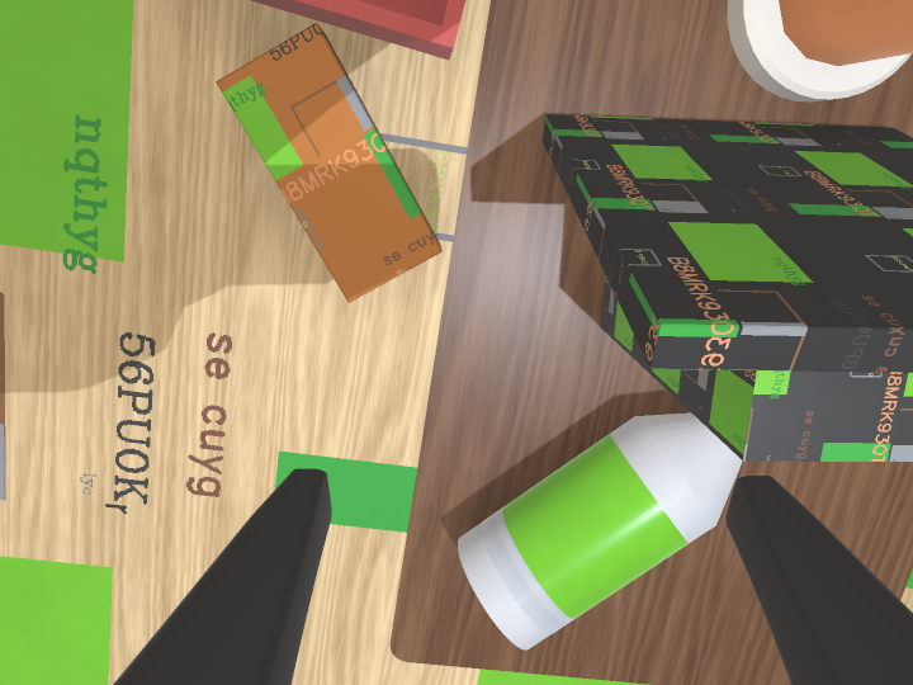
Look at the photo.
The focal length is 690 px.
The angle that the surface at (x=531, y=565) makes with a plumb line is 57 deg.
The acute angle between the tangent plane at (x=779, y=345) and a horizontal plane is 18 deg.
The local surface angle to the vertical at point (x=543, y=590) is 79 deg.
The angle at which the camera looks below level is 74 deg.
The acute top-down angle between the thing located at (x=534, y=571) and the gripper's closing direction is 37 deg.
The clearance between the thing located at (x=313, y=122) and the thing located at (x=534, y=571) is 0.126 metres.
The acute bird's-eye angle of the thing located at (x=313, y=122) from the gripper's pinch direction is 61 deg.
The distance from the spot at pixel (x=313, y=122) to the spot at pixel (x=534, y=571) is 0.228 metres.
